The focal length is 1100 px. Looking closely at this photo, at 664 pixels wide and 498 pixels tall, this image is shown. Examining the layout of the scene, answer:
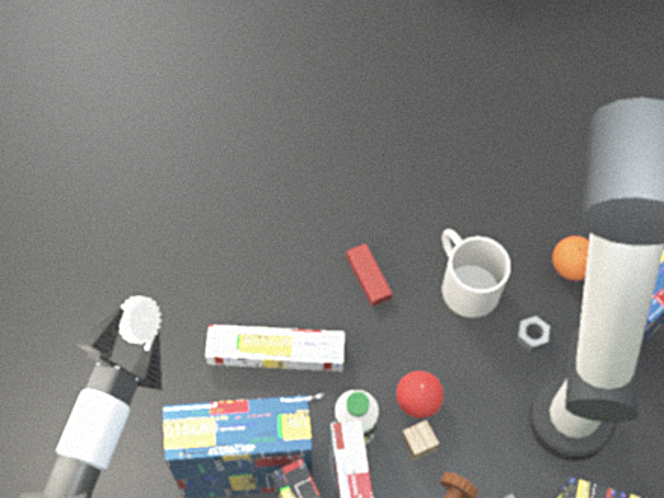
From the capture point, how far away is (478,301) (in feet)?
4.917

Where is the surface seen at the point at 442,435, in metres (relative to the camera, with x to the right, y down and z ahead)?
(0.146, 0.246, 1.481)

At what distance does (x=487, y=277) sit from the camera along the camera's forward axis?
1572 mm

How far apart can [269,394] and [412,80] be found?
0.546 meters

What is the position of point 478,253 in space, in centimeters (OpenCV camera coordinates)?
(20.2, 0.6, 154.1)

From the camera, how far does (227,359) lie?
1.493 metres

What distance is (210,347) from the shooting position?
1.490 meters

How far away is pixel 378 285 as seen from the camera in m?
1.546

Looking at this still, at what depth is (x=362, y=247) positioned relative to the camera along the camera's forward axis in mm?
1570

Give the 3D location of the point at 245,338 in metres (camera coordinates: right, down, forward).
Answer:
(-0.117, 0.121, 1.496)

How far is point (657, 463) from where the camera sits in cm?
147.0

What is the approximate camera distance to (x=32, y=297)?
155.4 cm

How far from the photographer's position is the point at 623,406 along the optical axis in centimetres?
126.6
